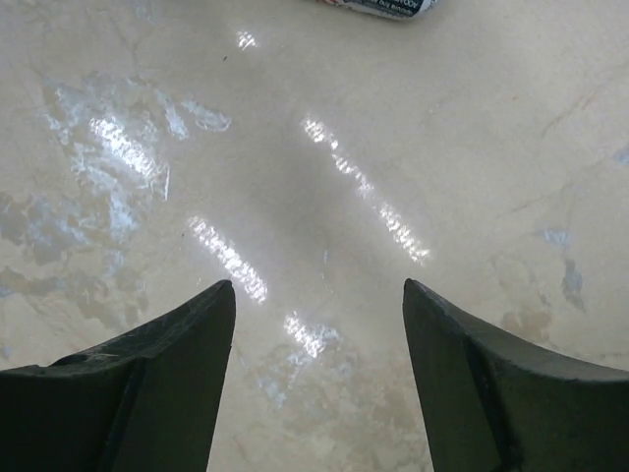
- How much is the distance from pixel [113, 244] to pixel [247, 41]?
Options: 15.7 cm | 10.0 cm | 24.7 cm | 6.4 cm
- 15.7 cm
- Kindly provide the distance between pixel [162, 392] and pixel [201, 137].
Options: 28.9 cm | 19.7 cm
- 19.7 cm
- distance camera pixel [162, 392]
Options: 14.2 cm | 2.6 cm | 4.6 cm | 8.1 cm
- 8.1 cm
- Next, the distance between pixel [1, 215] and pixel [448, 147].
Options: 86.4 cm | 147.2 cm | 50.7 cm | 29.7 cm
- 29.7 cm
